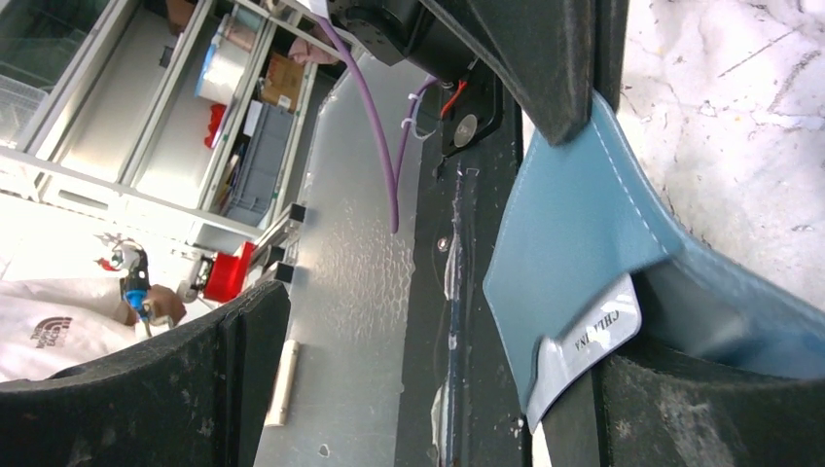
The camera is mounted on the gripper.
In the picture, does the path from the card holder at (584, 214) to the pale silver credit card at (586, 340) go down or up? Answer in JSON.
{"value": "down"}
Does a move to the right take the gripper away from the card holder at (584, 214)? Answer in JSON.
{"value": false}
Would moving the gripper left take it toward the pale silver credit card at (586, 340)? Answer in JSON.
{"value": false}
